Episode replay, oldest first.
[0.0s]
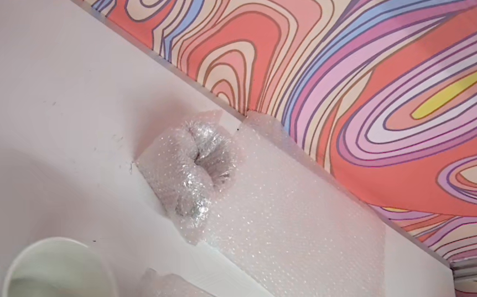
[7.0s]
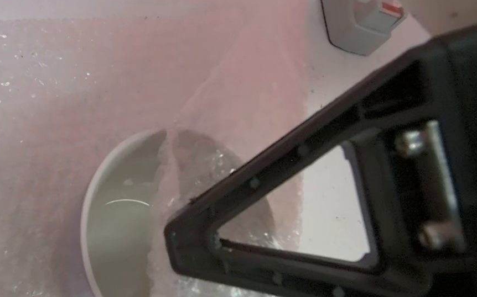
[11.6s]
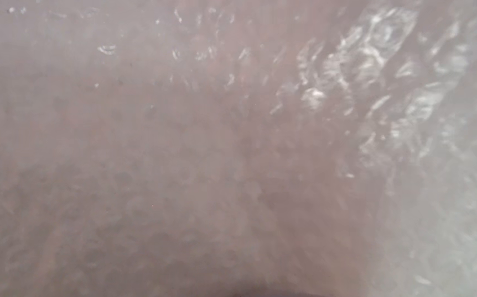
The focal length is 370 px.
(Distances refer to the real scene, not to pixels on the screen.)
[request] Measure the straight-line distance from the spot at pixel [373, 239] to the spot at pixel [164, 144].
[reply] 9.2 centimeters.
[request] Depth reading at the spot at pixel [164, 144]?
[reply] 11.8 centimeters.
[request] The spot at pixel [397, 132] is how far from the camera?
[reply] 16.9 centimeters.
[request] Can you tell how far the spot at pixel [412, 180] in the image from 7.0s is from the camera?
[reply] 10.7 centimeters.
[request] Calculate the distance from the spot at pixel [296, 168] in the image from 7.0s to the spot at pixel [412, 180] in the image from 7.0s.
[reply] 2.7 centimeters.
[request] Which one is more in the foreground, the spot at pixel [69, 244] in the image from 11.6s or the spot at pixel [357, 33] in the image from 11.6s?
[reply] The spot at pixel [69, 244] in the image from 11.6s.
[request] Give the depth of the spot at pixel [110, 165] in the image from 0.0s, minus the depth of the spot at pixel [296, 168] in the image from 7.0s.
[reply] 38.4 centimeters.
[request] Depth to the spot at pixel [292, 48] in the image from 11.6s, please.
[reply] 14.5 centimeters.
